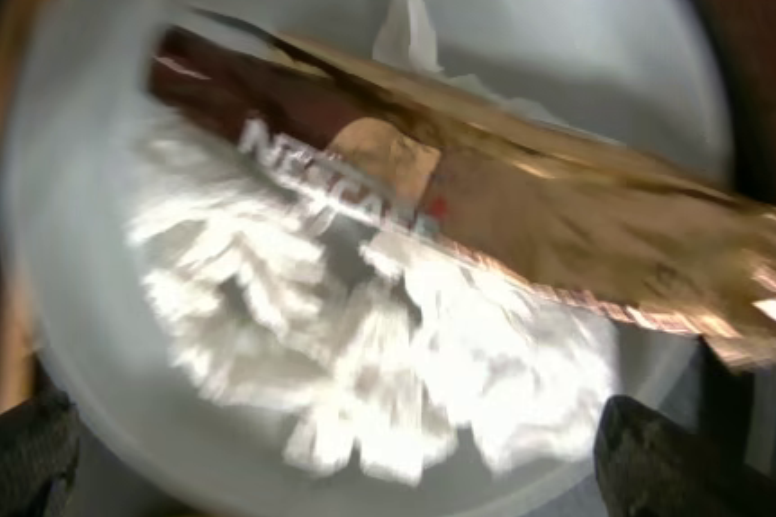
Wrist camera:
Operator: Please say distance from gripper finger tip until the shiny brown-gold wrapper. (in millimeters) Answer in JSON.
Robot: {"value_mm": 78}
